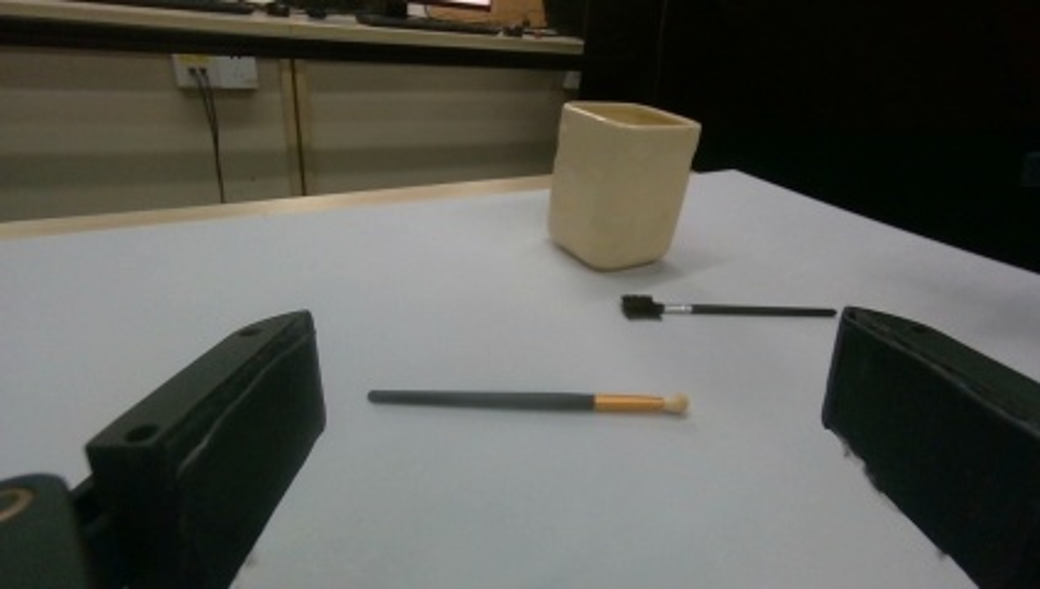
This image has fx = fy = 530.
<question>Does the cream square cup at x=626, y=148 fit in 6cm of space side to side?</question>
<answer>No.</answer>
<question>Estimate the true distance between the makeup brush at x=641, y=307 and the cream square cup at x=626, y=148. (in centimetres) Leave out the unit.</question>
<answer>10.7</answer>
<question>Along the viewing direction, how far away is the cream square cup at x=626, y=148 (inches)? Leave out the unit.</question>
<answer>14.0</answer>
